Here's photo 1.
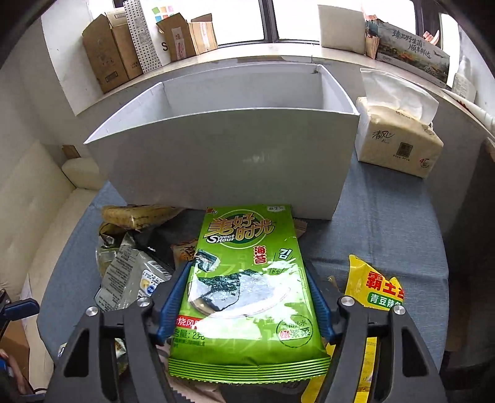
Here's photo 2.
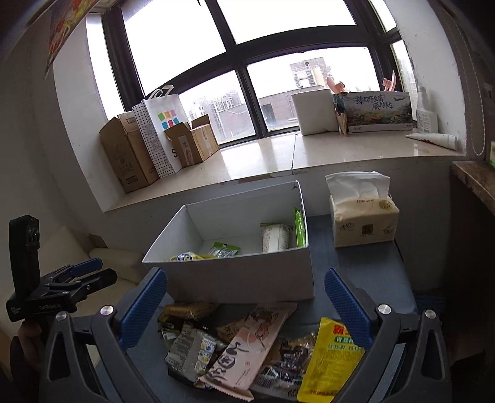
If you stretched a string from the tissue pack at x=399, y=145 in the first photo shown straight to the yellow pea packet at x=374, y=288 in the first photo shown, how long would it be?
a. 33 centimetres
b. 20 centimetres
b.
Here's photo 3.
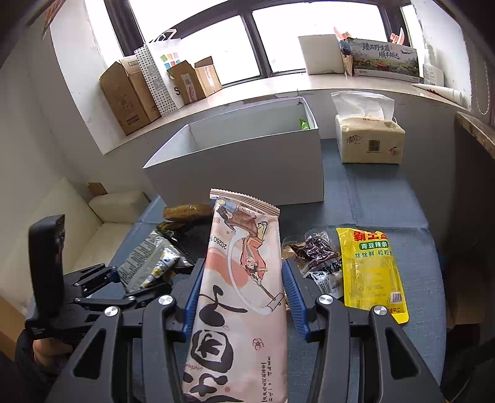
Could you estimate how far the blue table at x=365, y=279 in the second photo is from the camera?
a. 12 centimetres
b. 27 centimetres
b.
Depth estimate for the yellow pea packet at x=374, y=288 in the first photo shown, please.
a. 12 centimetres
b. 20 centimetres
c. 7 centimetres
a.
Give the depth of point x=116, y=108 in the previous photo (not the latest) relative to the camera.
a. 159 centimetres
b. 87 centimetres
b.
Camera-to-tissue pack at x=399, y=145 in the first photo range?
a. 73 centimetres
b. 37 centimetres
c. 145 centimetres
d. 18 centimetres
d.
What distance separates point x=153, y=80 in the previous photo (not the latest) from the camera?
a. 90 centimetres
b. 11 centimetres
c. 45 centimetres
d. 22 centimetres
a.
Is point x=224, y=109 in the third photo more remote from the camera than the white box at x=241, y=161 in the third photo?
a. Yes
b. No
a.
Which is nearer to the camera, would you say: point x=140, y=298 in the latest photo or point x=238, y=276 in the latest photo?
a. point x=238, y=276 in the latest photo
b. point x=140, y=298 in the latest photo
a.
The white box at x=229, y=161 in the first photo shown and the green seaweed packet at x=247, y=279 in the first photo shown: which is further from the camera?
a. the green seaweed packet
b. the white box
b.
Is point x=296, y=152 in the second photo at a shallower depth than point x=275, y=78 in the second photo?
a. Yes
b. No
a.
